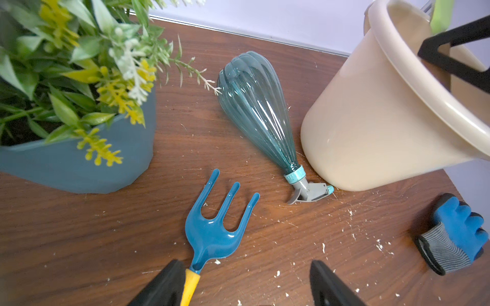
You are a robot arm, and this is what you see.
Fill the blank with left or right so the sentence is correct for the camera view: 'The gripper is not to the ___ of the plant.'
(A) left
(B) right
(A)
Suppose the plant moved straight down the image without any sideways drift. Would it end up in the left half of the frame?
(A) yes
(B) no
(A)
